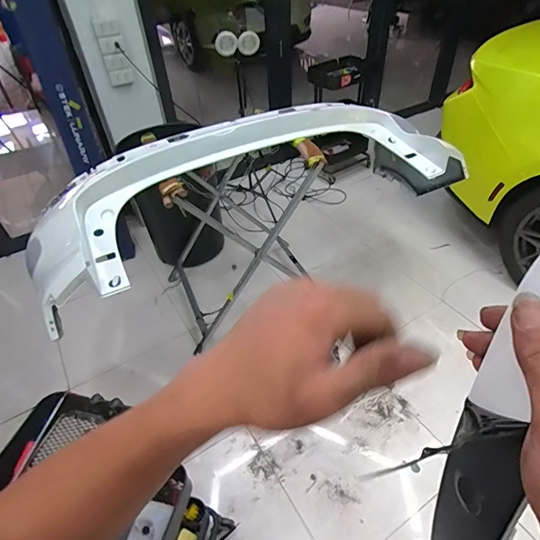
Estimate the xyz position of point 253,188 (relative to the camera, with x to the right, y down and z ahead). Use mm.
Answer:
(-124, -625, 2904)

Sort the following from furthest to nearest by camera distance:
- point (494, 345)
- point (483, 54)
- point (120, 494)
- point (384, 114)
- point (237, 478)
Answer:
point (483, 54) → point (384, 114) → point (237, 478) → point (120, 494) → point (494, 345)

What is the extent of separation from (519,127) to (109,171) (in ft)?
7.296

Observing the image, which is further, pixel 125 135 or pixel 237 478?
pixel 125 135

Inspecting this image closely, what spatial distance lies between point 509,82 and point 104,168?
2137mm

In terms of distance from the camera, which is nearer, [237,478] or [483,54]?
[237,478]

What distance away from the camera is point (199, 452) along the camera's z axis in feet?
5.080

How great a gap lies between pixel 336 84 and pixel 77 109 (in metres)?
1.598

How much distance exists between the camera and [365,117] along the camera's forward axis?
174.6 cm

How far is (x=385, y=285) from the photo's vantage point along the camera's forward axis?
2485 mm

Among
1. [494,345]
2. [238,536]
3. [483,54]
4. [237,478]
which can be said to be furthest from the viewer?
[483,54]

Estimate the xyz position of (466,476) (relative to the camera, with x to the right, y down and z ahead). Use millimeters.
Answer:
(133, 140, 258)

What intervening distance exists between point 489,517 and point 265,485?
1.374 m

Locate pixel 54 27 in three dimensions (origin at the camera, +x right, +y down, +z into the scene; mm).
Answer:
(-875, -985, 1541)

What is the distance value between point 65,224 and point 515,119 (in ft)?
7.926

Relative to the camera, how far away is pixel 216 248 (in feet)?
7.923

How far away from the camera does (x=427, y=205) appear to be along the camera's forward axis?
7.819 feet

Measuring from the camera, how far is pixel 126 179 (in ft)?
4.704

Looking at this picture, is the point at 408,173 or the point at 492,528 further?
the point at 408,173

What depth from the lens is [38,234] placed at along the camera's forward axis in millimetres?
1310

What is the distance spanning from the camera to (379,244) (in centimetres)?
252.7

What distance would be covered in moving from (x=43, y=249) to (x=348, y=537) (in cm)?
143.4

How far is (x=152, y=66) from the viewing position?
207.1 cm
